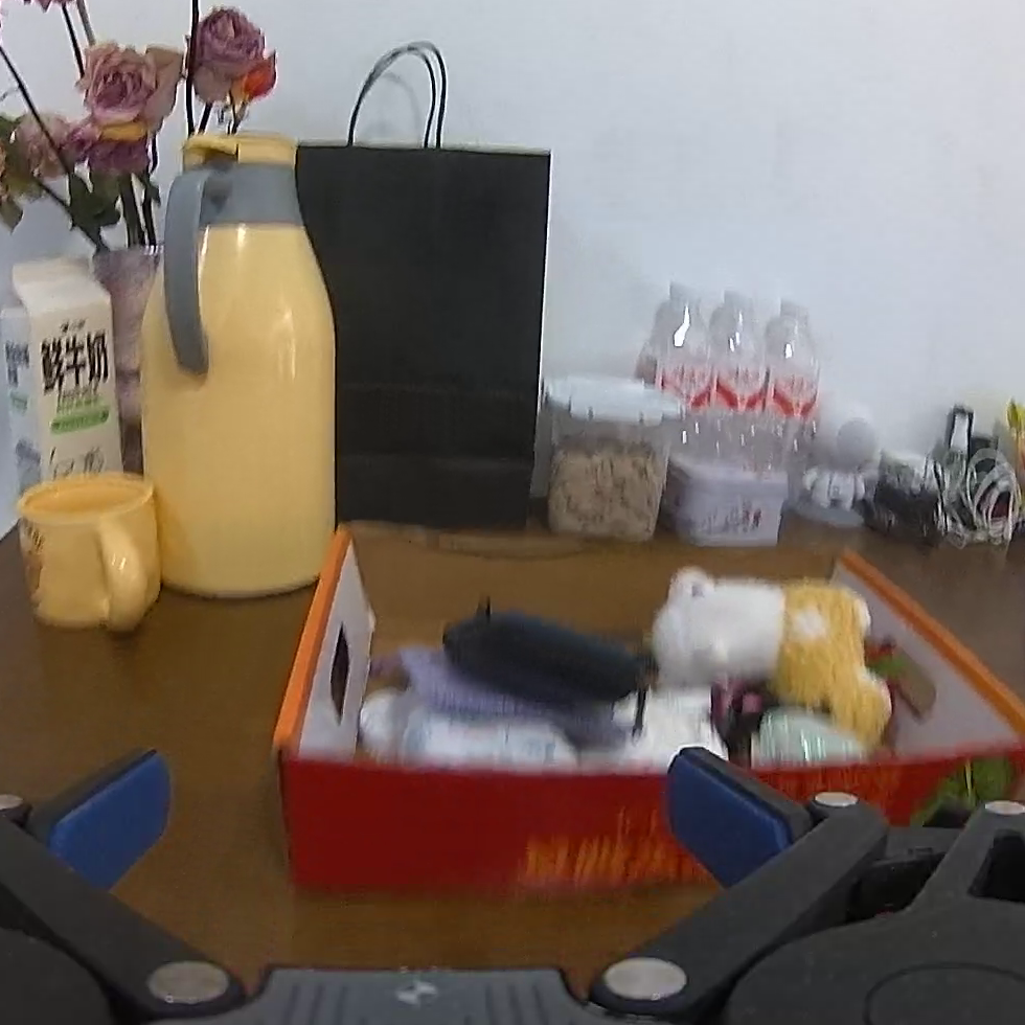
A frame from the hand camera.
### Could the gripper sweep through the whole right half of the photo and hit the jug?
no

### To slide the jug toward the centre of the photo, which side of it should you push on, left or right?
left

